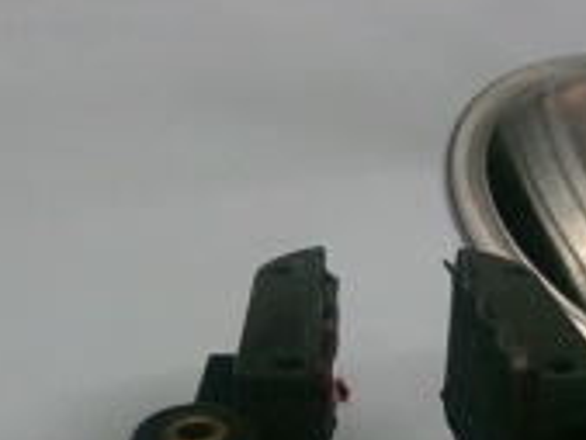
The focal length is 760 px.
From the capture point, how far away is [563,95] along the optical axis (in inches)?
8.44

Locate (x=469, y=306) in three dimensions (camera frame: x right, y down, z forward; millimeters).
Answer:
(22, 11, 90)

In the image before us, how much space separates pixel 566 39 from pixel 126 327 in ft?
0.583

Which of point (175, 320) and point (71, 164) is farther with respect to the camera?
point (71, 164)

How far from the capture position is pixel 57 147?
0.608 ft

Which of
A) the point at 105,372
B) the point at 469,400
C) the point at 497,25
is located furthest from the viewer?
the point at 497,25

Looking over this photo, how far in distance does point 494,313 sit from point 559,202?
0.351ft

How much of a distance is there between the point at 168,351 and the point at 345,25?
137 millimetres

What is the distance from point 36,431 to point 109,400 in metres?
0.013

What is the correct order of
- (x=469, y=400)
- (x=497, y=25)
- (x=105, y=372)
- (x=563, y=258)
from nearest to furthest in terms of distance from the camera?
(x=469, y=400), (x=105, y=372), (x=563, y=258), (x=497, y=25)

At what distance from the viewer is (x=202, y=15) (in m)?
0.238

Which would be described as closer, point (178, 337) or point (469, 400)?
point (469, 400)

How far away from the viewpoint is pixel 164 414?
74mm

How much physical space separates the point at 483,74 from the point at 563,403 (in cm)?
17.1

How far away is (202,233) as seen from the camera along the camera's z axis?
0.551ft

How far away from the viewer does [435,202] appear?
0.598ft

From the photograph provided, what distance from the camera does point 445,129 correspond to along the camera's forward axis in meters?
0.205

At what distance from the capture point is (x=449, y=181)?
188 mm

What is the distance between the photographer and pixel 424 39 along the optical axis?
24.0 cm

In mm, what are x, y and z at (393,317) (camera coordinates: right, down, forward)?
(21, 20, 154)

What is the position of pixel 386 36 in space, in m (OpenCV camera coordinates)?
(0.029, -0.057, 0.240)

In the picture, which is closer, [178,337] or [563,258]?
[178,337]
